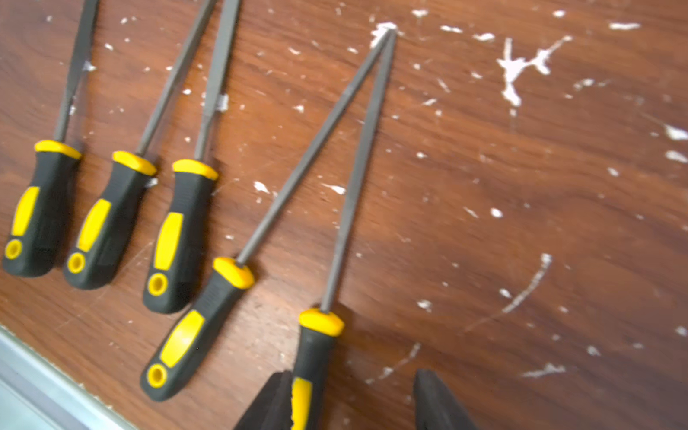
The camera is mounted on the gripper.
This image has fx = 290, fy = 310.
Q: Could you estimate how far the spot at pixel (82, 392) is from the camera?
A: around 13.8 cm
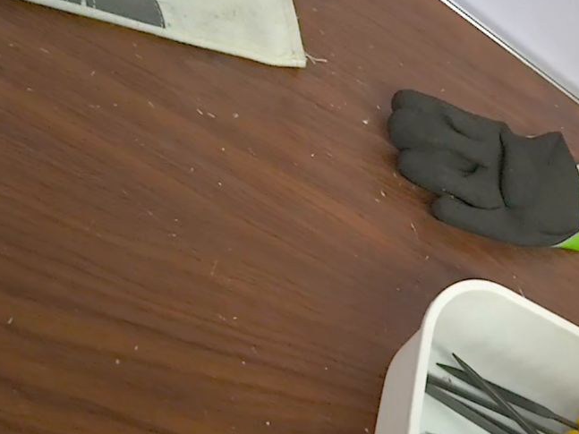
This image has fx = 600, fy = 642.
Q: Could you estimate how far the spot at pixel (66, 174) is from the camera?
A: around 33.7 cm
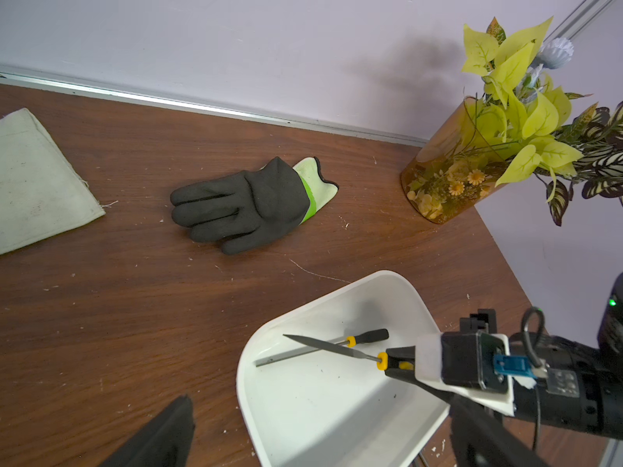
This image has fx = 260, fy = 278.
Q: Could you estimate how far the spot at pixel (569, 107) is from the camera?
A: around 36.3 cm
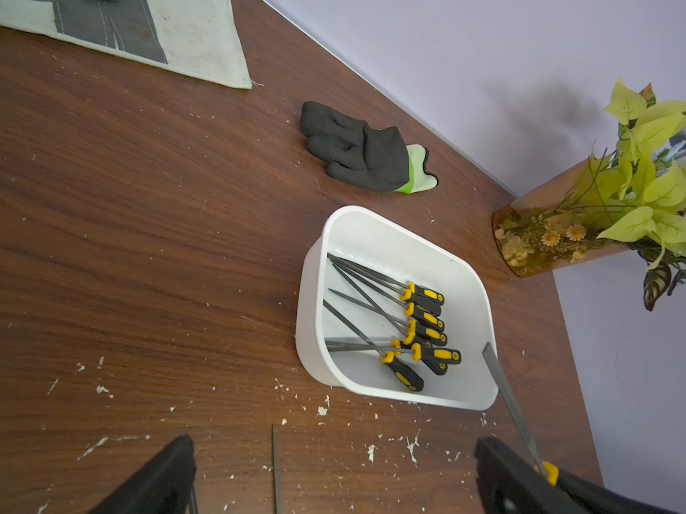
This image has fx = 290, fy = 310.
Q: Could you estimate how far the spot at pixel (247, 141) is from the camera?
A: around 32.0 cm
